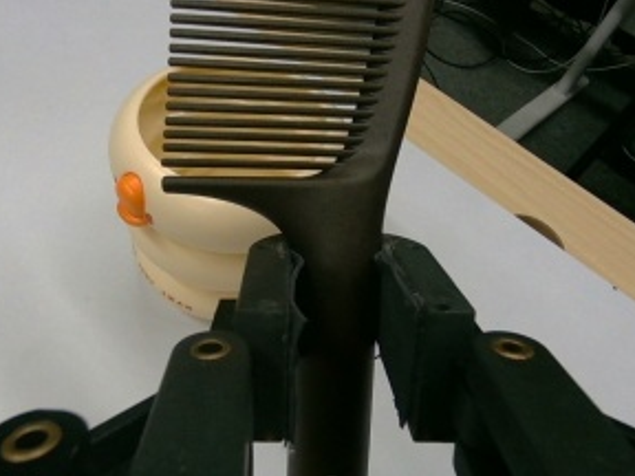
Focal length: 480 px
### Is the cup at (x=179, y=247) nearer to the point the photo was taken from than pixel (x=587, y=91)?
yep

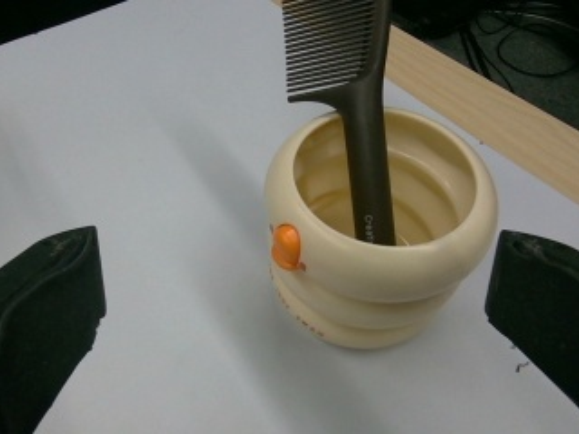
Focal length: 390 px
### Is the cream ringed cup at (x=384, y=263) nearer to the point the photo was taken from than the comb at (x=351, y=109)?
yep

